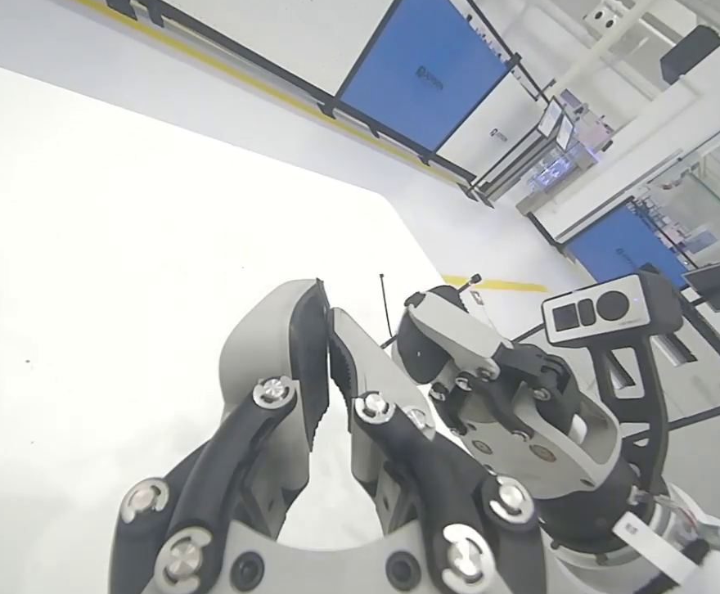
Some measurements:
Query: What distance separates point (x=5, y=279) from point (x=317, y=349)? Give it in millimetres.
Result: approximately 249 millimetres
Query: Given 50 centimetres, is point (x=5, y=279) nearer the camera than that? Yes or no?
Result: yes
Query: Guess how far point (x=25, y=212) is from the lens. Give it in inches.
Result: approximately 10.1 inches
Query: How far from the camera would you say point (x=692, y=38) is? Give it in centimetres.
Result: approximately 334.5 centimetres
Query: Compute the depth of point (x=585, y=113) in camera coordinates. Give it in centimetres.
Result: approximately 389.7 centimetres
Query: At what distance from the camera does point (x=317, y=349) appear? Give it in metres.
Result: approximately 0.112 metres
